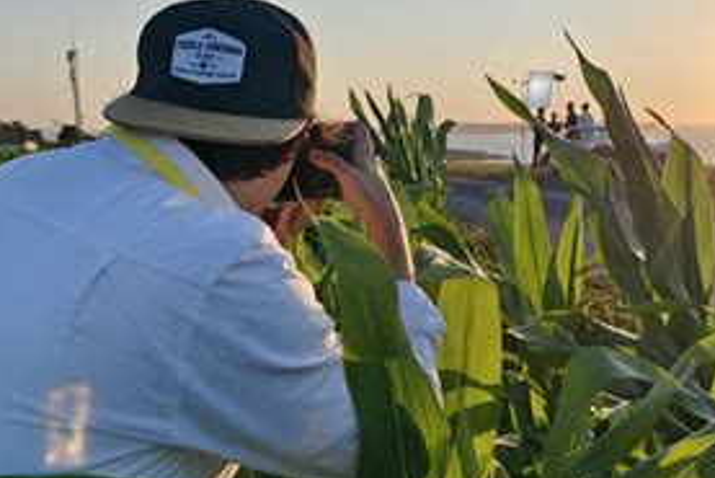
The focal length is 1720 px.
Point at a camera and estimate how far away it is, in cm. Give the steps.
Position in the image: (308, 171)
Endpoints: (295, 200), (342, 122)
Span in pixels = sqrt((342 - 295)^2 + (200 - 122)^2) = 91 px
Physical span: about 11.4 cm
Distance from the camera = focal length * physical span / span in pixels = 1720 * 11.4 / 91 = 215.5 cm
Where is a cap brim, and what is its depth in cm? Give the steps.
Position in the image: (200, 122)
Endpoints: (104, 109), (300, 130)
Span in pixels = sqrt((300 - 104)^2 + (130 - 109)^2) = 197 px
Physical span: about 21.4 cm
Distance from the camera = focal length * physical span / span in pixels = 1720 * 21.4 / 197 = 186.8 cm
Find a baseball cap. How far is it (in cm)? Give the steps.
Position in the image: (220, 73)
Endpoints: (104, 109), (313, 65)
Span in pixels = sqrt((313 - 104)^2 + (109 - 65)^2) = 214 px
Physical span: about 23.3 cm
Distance from the camera = focal length * physical span / span in pixels = 1720 * 23.3 / 214 = 187.3 cm
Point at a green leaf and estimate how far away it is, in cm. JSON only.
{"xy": [385, 427], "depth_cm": 175.5}
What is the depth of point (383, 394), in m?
1.756
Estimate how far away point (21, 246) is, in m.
1.775
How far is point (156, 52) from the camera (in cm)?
190.0
